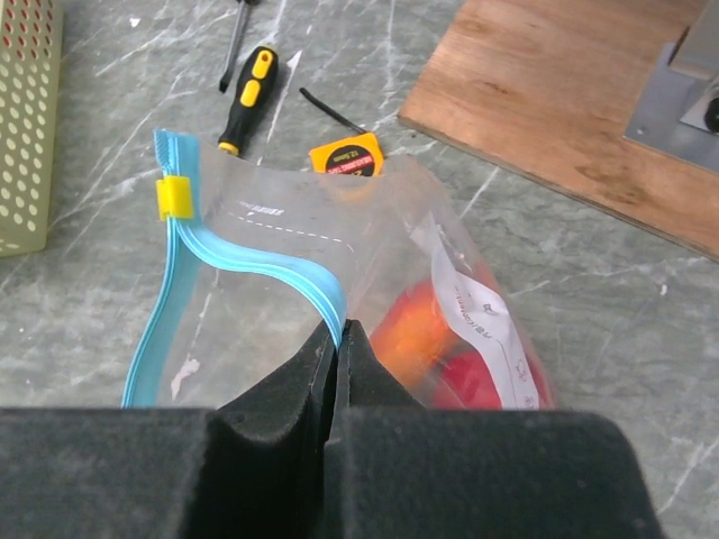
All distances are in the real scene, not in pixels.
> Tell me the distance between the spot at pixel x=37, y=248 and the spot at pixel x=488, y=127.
approx. 39.7 cm
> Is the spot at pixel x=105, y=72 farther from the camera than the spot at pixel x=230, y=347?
yep
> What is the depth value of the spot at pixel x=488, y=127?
approx. 40.0 cm
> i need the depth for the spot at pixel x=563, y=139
approx. 38.9 cm
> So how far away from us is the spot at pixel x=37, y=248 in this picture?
approx. 41.7 cm
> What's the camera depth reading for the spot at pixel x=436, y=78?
approx. 41.6 cm
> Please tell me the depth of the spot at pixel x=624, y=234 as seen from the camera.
approx. 37.5 cm
